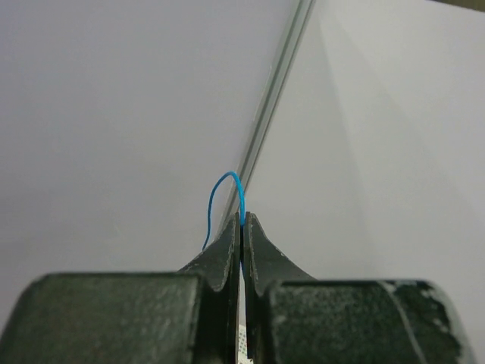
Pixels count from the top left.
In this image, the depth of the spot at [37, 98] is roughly 34 centimetres.
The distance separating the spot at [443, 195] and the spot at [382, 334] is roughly 62 centimetres.
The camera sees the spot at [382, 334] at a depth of 3 centimetres.
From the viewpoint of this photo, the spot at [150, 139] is 47 centimetres away.
